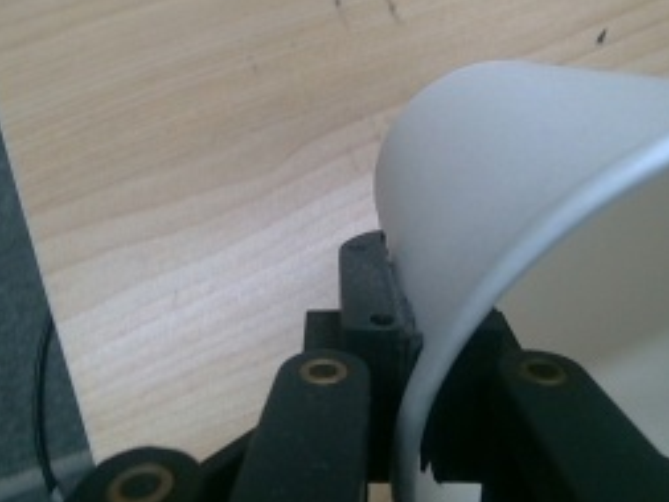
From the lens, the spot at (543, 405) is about 2.6 inches away.
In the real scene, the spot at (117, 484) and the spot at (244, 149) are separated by 7.2 inches, point to point.
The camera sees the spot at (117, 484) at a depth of 2.3 inches.
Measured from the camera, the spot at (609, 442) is 2.4 inches away.
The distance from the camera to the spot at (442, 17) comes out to 9.5 inches.
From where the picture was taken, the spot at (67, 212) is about 8.9 inches away.
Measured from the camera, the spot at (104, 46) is 9.5 inches away.
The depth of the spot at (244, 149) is 9.0 inches.
